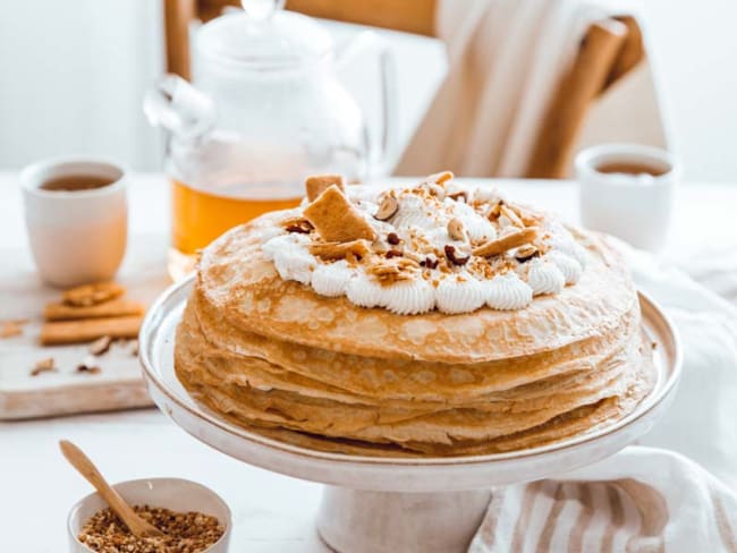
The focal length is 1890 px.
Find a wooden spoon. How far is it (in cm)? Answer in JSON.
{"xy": [108, 492], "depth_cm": 96.1}
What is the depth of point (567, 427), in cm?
90.2
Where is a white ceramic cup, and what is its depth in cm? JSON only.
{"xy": [75, 221], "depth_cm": 124.8}
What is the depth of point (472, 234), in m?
0.946
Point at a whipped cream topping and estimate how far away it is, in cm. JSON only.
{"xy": [435, 253], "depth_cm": 92.6}
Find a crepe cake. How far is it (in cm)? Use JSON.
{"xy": [413, 325], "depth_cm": 88.8}
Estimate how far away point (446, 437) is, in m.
0.881
